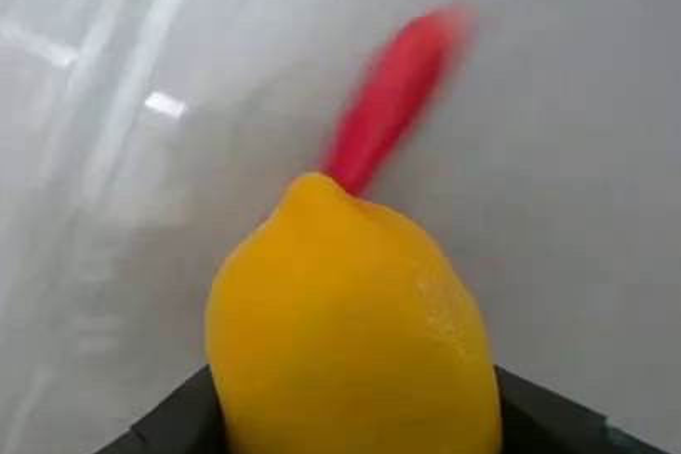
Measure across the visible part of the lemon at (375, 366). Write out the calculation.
Real size ≈ 4.0 cm
Opposite edges: (220, 403), (485, 341)
Size in pixels = √((485 − 220)² + (403 − 341)²) = 272 px
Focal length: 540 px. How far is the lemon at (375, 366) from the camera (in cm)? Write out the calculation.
Depth = focal length × real size ÷ size in pixels = 540 × 4.0 ÷ 272 = 7.9 cm
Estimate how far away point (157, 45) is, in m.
0.114
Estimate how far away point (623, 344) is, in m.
0.144
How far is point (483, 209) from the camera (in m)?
0.130
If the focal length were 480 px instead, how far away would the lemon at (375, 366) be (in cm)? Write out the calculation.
Depth = focal length × real size ÷ size in pixels = 480 × 4.0 ÷ 272 = 7.1 cm
